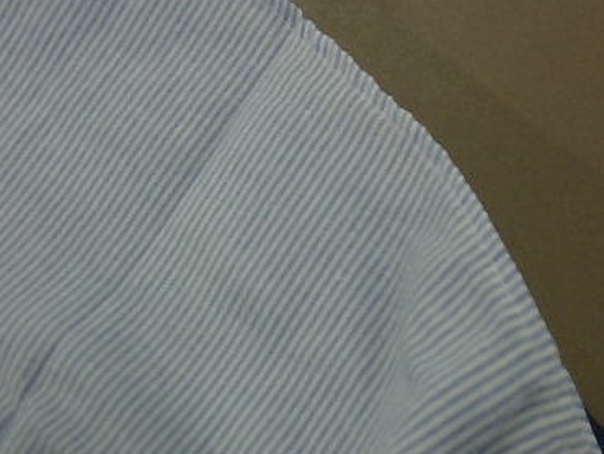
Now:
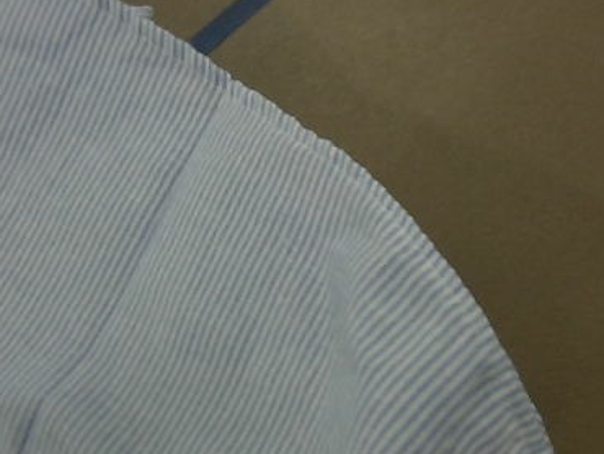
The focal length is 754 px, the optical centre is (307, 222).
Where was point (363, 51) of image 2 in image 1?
out of view
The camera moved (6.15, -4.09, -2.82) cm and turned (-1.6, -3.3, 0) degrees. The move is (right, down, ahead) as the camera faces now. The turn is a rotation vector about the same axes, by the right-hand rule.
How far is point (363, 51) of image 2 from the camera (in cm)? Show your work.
Match in image 1: out of view, so can't triangulate
Estimated depth ≈ 25.0 cm
